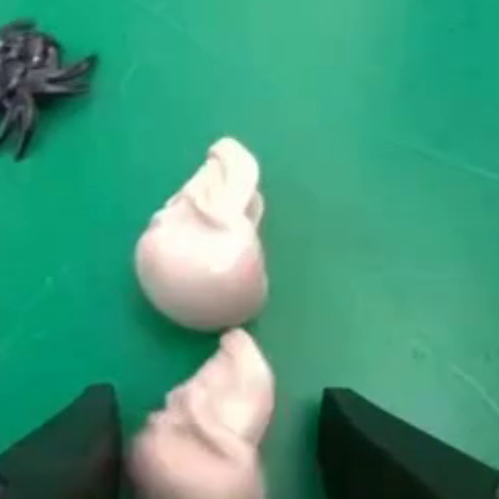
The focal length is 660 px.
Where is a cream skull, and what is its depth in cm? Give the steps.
Pixel: (202, 273)
Edges: (197, 170), (202, 329)
Size in pixels = √((202 − 197)² + (329 − 170)²) = 159 px
True size ≈ 2.6 cm
Depth = focal length × true size ÷ size in pixels = 660 × 2.6 ÷ 159 = 10.8 cm
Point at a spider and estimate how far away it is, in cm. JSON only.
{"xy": [17, 76], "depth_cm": 13.4}
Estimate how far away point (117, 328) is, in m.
0.119
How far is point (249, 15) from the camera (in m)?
0.142
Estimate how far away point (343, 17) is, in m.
0.141
